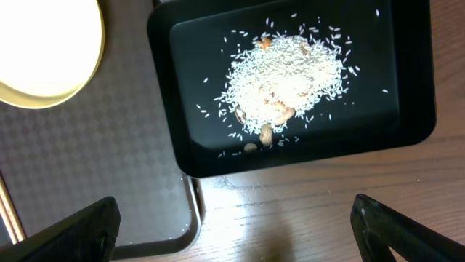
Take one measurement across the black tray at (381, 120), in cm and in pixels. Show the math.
True size ≈ 28.0 cm
Opposite edges: (161, 90), (432, 74)
Size in the image = √((432 − 161)² + (90 − 74)²) = 271 px
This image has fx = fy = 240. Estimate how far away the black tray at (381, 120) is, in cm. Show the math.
Depth = focal length × true size / size in the image = 240 × 28.0 / 271 = 24.8 cm
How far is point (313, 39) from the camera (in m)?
0.26
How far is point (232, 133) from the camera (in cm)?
29.0
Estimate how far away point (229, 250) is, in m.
0.32
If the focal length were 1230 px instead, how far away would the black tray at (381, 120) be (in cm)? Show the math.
Depth = focal length × true size / size in the image = 1230 × 28.0 / 271 = 127.1 cm
